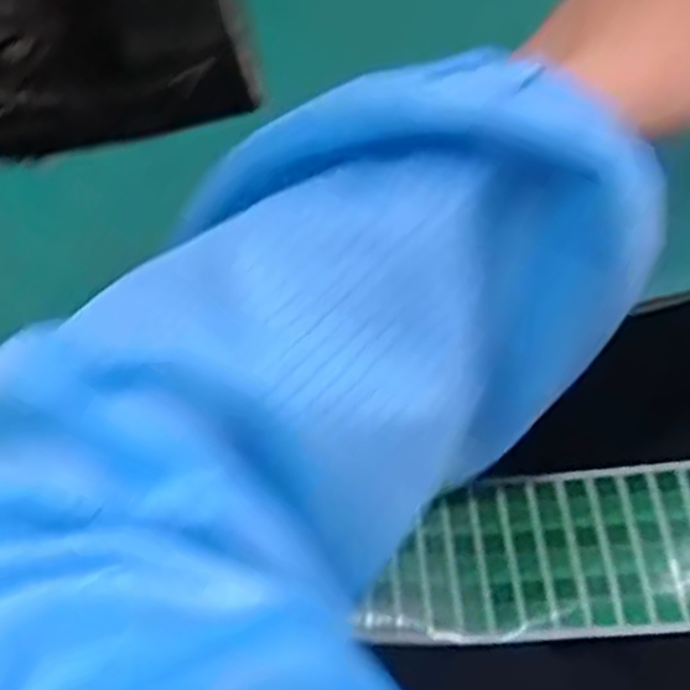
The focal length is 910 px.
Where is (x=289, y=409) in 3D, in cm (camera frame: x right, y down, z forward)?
(-1.7, 1.9, 26.2)

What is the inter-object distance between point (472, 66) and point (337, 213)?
0.066 metres

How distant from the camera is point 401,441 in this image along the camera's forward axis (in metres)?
0.281

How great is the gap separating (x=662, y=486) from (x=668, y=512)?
0.016m

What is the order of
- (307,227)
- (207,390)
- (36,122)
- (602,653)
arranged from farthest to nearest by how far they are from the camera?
(36,122), (602,653), (307,227), (207,390)

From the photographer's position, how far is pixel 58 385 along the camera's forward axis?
0.251 meters

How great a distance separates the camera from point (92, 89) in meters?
1.100

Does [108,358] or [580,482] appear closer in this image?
[108,358]

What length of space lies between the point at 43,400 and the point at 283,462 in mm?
72

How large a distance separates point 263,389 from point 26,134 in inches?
38.56

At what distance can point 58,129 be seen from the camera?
1.126 meters

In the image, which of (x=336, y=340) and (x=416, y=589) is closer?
(x=336, y=340)

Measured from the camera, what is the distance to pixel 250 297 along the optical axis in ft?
0.914

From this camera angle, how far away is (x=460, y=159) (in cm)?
28.7

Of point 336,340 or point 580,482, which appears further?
point 580,482

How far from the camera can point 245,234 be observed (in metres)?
0.296

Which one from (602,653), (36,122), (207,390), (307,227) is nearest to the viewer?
(207,390)

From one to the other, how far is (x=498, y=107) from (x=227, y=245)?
94 millimetres

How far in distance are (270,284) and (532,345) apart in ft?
0.292

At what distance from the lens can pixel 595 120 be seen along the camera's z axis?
11.28 inches

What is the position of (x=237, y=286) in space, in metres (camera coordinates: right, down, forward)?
(-0.034, -0.018, 0.281)

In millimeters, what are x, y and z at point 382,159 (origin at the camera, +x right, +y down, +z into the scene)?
(11, -59, 293)

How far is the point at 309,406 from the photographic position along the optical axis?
0.265 m
